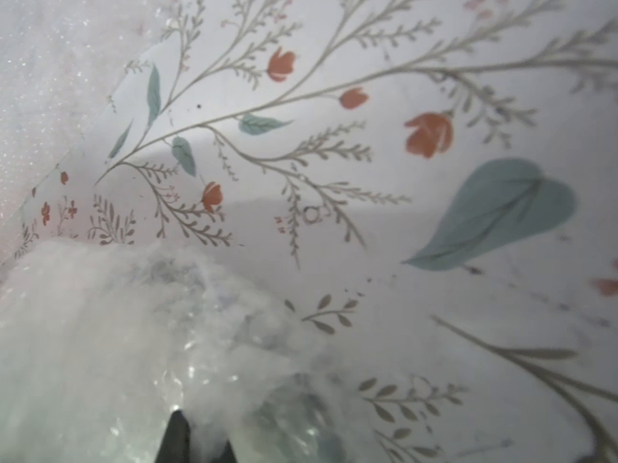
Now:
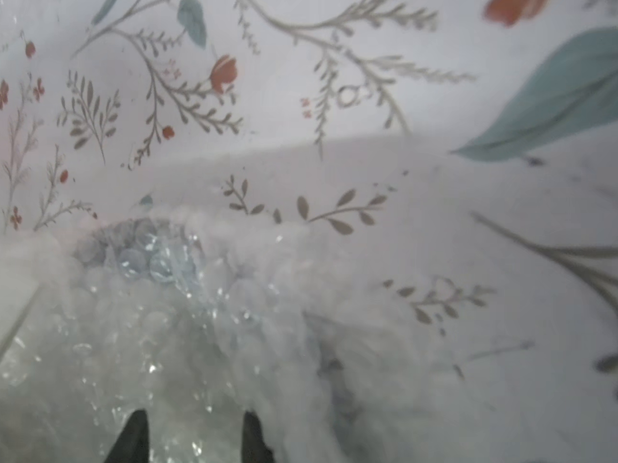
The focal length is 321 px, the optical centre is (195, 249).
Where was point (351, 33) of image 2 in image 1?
[306, 164]
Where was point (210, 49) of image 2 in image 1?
[200, 177]
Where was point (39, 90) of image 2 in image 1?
[73, 210]
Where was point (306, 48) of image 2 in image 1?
[273, 176]
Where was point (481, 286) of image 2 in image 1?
[453, 384]
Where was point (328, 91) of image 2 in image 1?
[295, 211]
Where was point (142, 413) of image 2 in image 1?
moved
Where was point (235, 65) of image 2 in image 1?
[220, 190]
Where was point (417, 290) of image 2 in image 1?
[399, 388]
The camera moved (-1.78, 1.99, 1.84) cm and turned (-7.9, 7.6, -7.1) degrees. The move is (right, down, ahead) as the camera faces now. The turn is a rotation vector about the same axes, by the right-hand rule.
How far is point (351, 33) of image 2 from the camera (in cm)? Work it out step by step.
Same point in image 1: (306, 164)
Lens distortion: small, but non-square pixels can throw off triangulation
Depth ≈ 9.4 cm
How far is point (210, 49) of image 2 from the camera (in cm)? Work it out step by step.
Same point in image 1: (200, 177)
Lens distortion: small, but non-square pixels can throw off triangulation
Depth ≈ 12.2 cm
